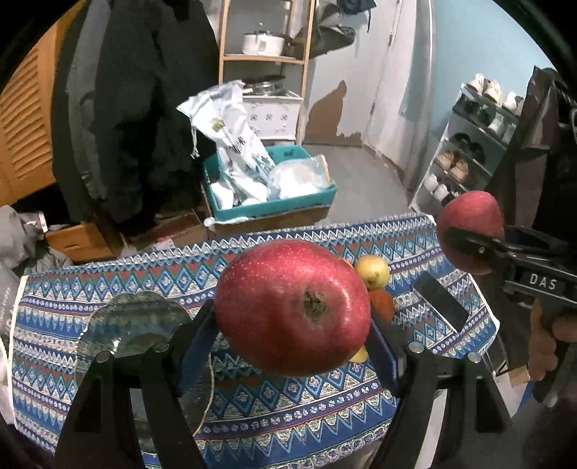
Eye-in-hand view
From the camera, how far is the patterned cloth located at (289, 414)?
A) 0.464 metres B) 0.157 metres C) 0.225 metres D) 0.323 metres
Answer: C
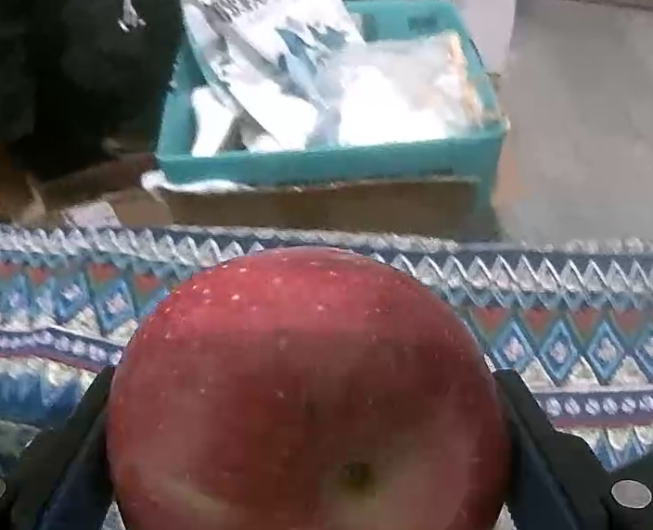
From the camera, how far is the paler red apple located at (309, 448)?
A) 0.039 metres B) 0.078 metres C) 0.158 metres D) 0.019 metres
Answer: B
